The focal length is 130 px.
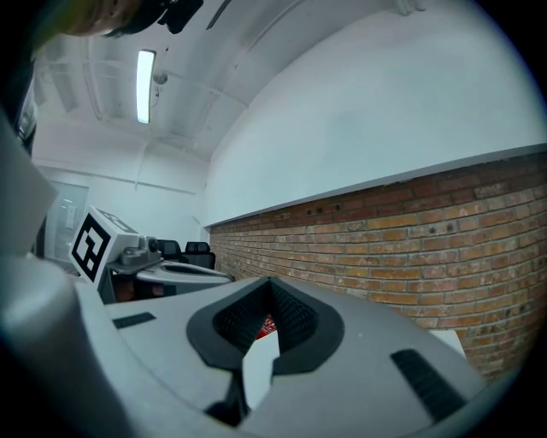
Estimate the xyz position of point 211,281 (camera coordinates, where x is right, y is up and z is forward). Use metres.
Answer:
(-0.064, -0.068, 0.118)

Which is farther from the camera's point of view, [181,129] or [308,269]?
[181,129]

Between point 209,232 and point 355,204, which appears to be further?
point 209,232

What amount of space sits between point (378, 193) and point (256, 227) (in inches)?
39.23

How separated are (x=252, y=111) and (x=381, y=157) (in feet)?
5.496

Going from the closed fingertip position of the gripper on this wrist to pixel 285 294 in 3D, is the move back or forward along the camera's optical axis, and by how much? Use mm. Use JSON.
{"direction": "back", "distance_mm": 25}

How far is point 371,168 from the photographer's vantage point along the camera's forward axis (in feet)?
1.463

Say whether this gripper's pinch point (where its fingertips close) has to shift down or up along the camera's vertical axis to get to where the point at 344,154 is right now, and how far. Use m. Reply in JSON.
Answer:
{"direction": "up", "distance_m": 0.342}

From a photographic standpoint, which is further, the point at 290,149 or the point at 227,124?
the point at 227,124

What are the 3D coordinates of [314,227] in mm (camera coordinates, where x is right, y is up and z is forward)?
(253, -75, 775)

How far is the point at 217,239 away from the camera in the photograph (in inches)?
79.92

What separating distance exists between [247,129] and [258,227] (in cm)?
121.4

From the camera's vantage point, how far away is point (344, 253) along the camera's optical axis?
0.615 m

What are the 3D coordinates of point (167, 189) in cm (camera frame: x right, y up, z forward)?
(-198.8, 47.5, 199.5)

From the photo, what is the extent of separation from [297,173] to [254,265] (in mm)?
910

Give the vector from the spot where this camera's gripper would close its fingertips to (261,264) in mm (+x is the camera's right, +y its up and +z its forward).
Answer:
(-98, -385, 990)

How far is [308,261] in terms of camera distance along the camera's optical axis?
76.8 cm

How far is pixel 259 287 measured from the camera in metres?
0.090

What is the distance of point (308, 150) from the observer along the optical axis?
70.5cm

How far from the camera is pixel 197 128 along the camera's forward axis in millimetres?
1896

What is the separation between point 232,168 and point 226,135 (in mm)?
1019

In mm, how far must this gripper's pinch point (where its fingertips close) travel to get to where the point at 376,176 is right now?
567

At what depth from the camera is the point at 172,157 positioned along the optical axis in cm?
209.3

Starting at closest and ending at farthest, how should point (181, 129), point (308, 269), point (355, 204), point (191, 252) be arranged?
point (355, 204), point (308, 269), point (191, 252), point (181, 129)

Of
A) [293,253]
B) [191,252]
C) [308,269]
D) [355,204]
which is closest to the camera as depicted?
[355,204]

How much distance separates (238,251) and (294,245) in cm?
83.2

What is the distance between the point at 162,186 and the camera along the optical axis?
1939 mm
